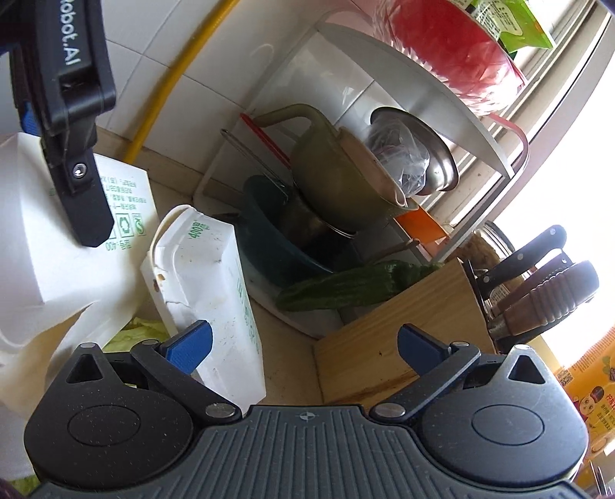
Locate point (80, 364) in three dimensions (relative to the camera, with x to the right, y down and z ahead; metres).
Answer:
(-0.069, 0.032, 0.060)

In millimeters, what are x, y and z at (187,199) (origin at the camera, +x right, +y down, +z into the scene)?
(-193, -90, 412)

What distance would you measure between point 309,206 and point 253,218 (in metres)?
0.071

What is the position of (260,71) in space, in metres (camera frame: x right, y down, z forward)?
(-0.069, -0.252, 0.327)

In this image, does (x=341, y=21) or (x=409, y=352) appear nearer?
(x=409, y=352)

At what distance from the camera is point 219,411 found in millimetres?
55

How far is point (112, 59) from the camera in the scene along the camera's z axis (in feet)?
0.780

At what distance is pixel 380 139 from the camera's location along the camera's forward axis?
13.40 inches

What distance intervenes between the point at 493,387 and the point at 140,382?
101 millimetres

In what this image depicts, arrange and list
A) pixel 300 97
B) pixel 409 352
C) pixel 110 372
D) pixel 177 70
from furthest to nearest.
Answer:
pixel 300 97 > pixel 177 70 > pixel 409 352 > pixel 110 372

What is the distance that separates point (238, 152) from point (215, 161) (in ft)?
0.122

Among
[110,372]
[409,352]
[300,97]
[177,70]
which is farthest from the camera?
[300,97]

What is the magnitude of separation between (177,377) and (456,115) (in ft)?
0.962

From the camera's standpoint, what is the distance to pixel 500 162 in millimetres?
232

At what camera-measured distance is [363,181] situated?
298mm

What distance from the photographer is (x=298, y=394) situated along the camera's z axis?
0.312 meters

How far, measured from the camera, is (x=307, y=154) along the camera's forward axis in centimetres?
33.8

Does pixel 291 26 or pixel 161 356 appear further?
pixel 291 26

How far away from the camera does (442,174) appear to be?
307 millimetres

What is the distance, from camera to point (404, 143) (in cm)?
30.7

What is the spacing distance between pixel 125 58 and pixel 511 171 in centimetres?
48.1

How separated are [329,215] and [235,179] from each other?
0.180 metres

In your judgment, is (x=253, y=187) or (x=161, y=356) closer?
(x=161, y=356)
